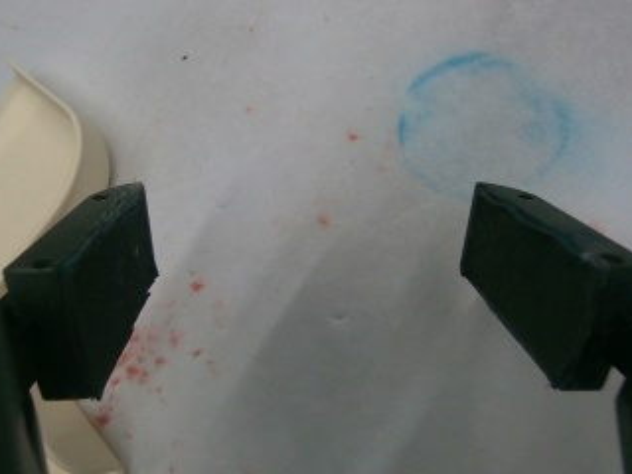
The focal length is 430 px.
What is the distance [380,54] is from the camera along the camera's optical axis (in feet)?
0.48

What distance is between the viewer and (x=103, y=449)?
125mm

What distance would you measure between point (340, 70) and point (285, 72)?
0.02m

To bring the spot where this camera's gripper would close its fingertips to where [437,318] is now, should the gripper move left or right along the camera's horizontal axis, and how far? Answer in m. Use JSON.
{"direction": "right", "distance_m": 0.034}

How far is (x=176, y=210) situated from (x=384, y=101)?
3.13 inches

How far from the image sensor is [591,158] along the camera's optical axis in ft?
0.38

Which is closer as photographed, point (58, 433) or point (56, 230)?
point (56, 230)

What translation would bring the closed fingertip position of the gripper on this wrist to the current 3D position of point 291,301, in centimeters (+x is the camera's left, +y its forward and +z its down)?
(0.5, 1.9, 2.4)

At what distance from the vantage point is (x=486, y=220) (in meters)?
0.09

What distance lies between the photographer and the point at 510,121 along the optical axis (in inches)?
4.97

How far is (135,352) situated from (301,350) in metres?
0.06

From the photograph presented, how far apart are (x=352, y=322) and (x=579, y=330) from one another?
58 mm

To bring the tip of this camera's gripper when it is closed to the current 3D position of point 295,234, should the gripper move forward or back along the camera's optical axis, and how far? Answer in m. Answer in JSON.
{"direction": "forward", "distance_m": 0.026}

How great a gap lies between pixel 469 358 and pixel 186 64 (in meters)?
0.15

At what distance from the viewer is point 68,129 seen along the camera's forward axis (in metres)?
0.17

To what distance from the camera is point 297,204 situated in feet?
0.45

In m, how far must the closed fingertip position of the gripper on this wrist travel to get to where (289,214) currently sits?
0.03

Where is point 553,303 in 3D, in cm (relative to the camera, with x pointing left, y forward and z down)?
(-4.1, 7.7, 1.2)

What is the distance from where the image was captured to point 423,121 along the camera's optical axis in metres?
0.13

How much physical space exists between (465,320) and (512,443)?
0.096 feet

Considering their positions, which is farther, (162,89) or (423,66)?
(162,89)

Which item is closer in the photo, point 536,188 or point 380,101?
point 536,188

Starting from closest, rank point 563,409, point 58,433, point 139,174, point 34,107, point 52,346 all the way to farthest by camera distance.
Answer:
point 52,346
point 563,409
point 58,433
point 139,174
point 34,107

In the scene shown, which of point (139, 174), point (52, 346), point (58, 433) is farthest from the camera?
point (139, 174)

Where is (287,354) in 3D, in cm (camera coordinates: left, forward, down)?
(0.8, 12.2, 3.4)

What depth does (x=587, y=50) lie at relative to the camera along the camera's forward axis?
127 mm

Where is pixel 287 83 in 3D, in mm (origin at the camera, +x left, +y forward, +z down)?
(10, 153, -55)
